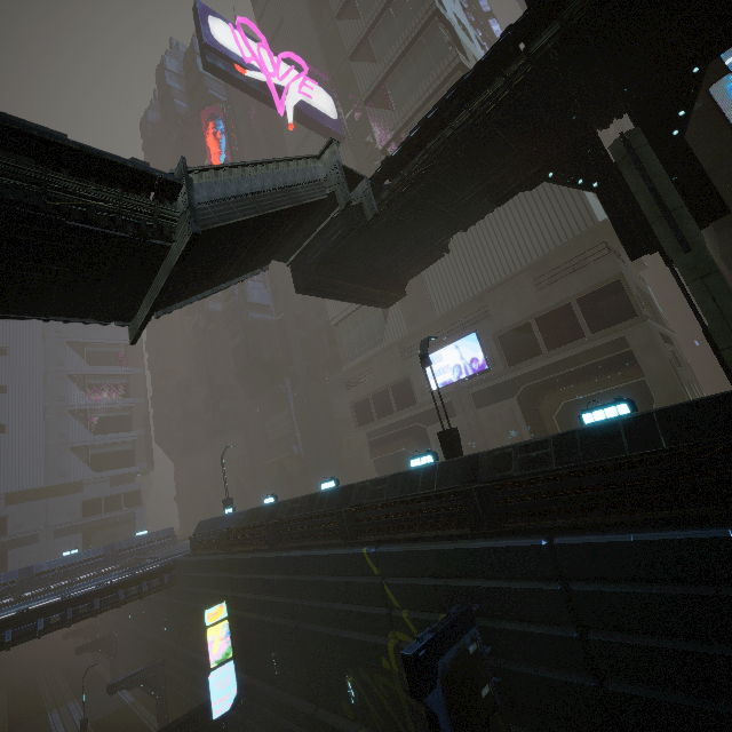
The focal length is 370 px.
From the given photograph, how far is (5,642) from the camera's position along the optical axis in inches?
794

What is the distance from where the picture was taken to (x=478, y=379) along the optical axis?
26125 mm

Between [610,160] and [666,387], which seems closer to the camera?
[610,160]

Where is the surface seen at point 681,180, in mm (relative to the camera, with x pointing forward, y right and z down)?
(9586, 8253, -4868)

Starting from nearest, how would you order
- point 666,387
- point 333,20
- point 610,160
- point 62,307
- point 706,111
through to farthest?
point 62,307
point 610,160
point 706,111
point 666,387
point 333,20

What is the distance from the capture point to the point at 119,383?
64938 millimetres

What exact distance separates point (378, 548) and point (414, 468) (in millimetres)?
2953

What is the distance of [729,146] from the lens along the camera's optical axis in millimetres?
14234

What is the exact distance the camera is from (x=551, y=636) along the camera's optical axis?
832 cm

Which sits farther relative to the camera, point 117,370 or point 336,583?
point 117,370

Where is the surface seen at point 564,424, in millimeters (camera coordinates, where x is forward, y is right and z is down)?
(22125, 11996, 3561)

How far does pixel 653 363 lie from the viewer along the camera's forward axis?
1906 centimetres

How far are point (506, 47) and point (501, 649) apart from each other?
15531 mm

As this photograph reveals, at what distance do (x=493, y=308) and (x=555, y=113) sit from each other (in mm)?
15002

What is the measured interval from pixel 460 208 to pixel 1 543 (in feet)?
226

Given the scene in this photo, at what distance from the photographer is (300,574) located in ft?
51.8

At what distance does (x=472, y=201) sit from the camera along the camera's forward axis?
1427 cm

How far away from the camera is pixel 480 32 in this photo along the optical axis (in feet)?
173

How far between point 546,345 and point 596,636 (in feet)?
59.3

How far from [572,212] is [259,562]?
26116mm

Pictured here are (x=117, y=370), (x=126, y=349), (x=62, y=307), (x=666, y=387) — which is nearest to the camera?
(x=62, y=307)

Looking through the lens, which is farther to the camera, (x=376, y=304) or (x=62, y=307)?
(x=376, y=304)

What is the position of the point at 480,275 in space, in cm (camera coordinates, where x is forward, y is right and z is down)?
(2619, 822, -651)
